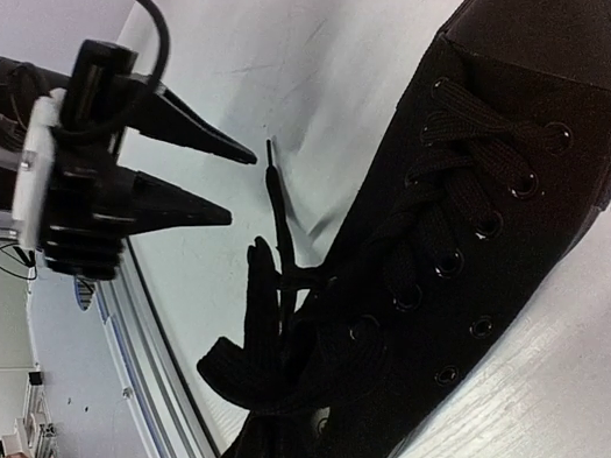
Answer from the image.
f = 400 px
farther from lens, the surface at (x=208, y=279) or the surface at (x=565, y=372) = The surface at (x=208, y=279).
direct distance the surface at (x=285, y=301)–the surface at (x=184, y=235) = 0.162 m.
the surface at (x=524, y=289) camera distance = 0.111 m.
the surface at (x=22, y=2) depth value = 0.394 m.
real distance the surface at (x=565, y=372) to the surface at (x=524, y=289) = 0.049 m.
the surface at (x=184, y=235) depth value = 0.308 m.
